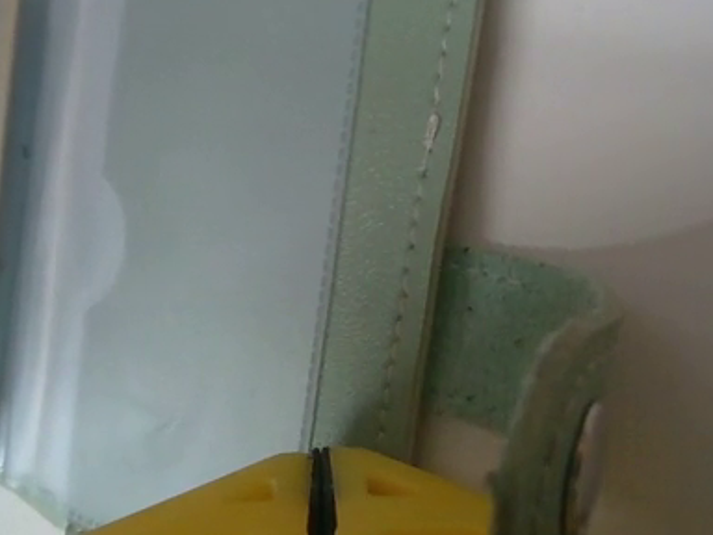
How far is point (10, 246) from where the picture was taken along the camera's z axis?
0.409 ft

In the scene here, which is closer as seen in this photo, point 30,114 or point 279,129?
point 279,129

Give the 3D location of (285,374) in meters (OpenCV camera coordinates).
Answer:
(-0.010, 0.014, 0.101)

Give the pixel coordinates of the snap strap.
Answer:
[541, 398]

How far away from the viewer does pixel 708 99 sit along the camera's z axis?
0.081m

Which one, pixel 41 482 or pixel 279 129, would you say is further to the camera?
pixel 41 482

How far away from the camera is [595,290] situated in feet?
0.283

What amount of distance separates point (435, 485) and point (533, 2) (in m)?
0.058

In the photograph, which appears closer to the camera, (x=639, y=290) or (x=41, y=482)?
(x=639, y=290)

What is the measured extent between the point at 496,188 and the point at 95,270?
0.066 metres

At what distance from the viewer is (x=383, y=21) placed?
92mm

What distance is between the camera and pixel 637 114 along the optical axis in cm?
8.4

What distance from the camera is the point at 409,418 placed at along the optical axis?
9.2cm

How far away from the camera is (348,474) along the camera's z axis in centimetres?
8.2

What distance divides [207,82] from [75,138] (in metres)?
0.029

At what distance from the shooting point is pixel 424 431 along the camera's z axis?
0.096 meters

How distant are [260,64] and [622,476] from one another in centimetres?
6.9

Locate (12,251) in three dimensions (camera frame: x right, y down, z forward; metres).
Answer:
(-0.061, -0.003, 0.125)
